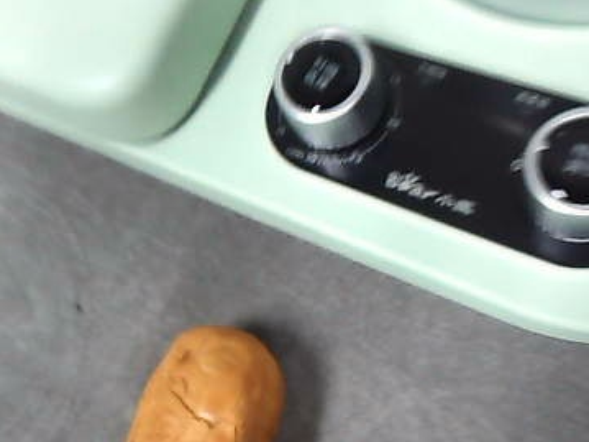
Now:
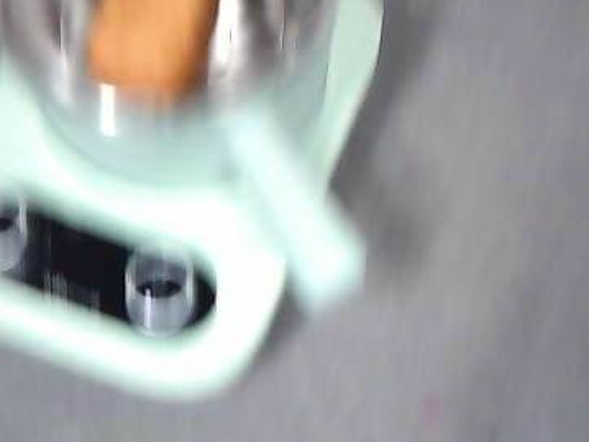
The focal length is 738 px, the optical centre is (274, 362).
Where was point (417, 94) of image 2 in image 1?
out of view
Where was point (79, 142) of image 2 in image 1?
out of view
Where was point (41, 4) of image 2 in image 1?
out of view
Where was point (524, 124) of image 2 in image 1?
out of view
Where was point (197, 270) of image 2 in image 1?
out of view
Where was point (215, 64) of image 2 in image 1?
out of view
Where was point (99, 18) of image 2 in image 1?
out of view
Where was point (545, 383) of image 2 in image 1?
out of view
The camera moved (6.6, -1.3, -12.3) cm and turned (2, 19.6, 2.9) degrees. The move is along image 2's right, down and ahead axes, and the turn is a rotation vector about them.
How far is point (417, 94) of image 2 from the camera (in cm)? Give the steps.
In image 1: out of view, so can't triangulate
Depth by eye ≈ 45.4 cm
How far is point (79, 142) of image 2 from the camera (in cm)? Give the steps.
In image 1: out of view, so can't triangulate
Depth by eye ≈ 33.9 cm
